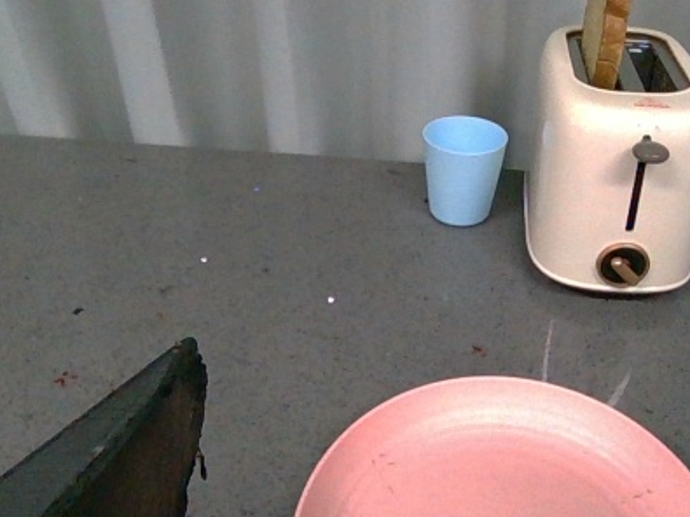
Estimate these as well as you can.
- What's the approach-axis offset to the pink plate seen at x=484, y=500 from the fingertips? Roughly is fine.
- roughly 188 mm
